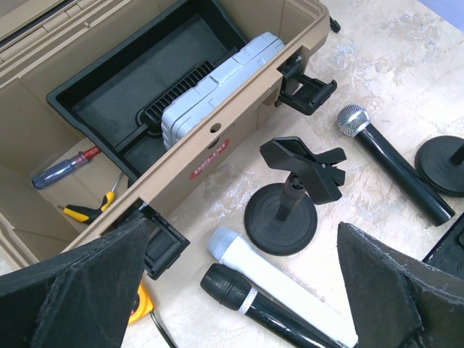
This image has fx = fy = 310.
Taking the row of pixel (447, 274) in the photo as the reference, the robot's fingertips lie above it.
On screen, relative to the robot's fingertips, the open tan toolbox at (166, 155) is higher.
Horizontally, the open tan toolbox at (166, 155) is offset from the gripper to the left.
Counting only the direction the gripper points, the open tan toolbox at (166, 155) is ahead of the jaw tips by 146 millimeters.
